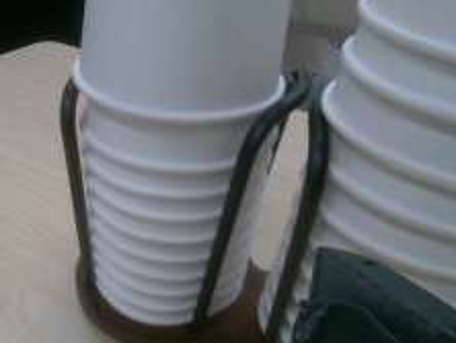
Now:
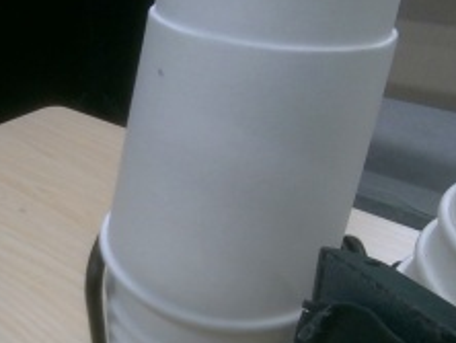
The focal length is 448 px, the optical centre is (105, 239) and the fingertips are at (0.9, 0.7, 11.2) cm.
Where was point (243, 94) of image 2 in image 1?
out of view
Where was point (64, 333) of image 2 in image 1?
[50, 218]
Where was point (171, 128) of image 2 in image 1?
out of view
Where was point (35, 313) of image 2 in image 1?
[26, 205]
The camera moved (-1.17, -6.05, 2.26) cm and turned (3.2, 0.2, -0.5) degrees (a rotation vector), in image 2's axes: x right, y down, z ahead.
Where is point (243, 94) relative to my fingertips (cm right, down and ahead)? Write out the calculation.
In image 1: out of view, so can't triangulate
Estimated depth ≈ 10.8 cm
Right of the camera = (x − centre x) × depth ÷ focal length = (243 − 105) × 10.8 ÷ 448 = 3.3 cm
Down from the camera = (y − centre y) × depth ÷ focal length = (94 − 239) × 10.8 ÷ 448 = -3.5 cm
From the fingertips = (right, down, depth) − fingertips = (3.3, -3.5, 10.8) − (0.9, 0.7, 11.2) = (2.4, -4.2, -0.4) cm
Between the fingers? no
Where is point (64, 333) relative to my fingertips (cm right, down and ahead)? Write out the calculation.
In image 1: (50, 218)
Lens distortion: small
Without the rotation = (50, 218) rotated by (-3.2, -0.2, 0.5) degrees = (49, 243)
Shift in y = 243 − 333 = -90 px
Pixels from centre = 243 − 239 = 4 px
Depth = (focal length × move down − pixels from centre × move ahead) ÷ shift = (448 × (-6.05) − 4 × 2.26) ÷ (-90) = (-2710.4 − 9.04) ÷ (-90) = -2719.44 ÷ (-90) = 30.2 cm
Right of the camera = (x − centre x) × depth ÷ focal length = (64 − 105) × 30.2 ÷ 448 = -2.8 cm
Down from the camera = (y − centre y) × depth ÷ focal length = (333 − 239) × 30.2 ÷ 448 = 6.3 cm
From the fingertips = (right, down, depth) − fingertips = (-2.8, 6.3, 30.2) − (0.9, 0.7, 11.2) = (-3.7, 5.6, 19.0) cm
Between the fingers? no
